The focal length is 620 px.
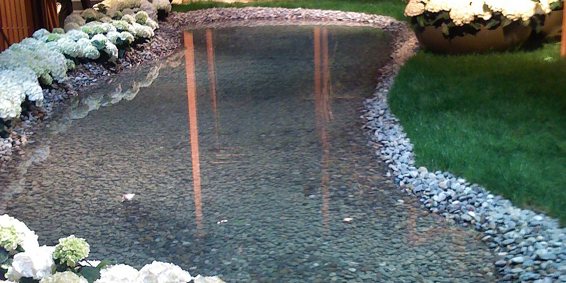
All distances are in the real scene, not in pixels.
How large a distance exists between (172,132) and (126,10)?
624cm

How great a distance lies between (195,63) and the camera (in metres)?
9.18

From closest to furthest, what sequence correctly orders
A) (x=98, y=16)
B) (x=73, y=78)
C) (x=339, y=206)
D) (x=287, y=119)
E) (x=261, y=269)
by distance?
(x=261, y=269) < (x=339, y=206) < (x=287, y=119) < (x=73, y=78) < (x=98, y=16)

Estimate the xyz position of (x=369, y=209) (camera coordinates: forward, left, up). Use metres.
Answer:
(4.14, -0.58, -0.45)

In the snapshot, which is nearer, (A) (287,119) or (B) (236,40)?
(A) (287,119)

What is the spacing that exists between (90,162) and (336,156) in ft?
6.70

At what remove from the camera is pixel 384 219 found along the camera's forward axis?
13.1ft

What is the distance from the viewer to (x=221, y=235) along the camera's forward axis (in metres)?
3.79

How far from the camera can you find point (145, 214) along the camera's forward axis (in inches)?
162

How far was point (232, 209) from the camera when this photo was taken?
4172mm

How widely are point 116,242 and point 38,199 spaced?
1019 mm

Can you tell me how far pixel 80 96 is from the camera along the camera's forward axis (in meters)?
7.30

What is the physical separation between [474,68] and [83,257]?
5705 millimetres

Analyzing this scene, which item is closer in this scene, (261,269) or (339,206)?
(261,269)

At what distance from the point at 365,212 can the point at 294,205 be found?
1.61 feet

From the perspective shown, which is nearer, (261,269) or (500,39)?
(261,269)

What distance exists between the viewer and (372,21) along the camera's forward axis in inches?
516

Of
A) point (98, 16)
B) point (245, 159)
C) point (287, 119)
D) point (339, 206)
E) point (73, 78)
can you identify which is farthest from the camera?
point (98, 16)

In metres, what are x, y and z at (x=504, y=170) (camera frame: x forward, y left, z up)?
(4.28, -1.53, -0.20)

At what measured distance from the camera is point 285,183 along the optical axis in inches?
181

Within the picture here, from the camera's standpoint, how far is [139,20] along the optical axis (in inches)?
424

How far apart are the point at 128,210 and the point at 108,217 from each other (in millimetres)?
145

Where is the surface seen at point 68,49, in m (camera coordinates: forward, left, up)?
(7.96, 2.76, 1.19)
